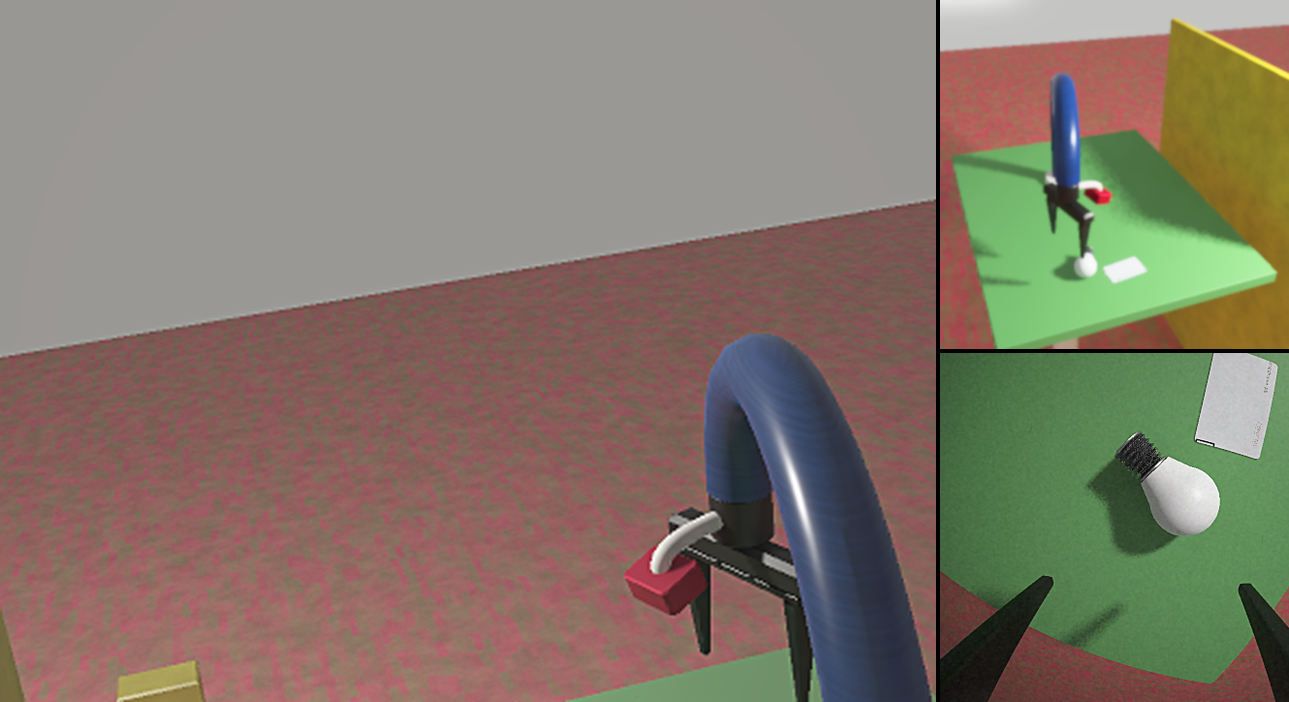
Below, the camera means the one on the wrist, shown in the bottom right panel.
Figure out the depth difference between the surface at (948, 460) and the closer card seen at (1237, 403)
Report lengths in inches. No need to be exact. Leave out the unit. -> 3
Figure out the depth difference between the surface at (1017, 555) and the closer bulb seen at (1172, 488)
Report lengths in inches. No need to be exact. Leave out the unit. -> 4
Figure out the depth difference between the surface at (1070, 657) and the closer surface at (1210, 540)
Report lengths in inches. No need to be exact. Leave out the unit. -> 52
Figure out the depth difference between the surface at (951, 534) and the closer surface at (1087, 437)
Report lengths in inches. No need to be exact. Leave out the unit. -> 3
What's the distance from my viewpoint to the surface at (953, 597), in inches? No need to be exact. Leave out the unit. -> 66
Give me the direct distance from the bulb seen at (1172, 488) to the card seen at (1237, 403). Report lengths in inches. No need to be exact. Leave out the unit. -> 4
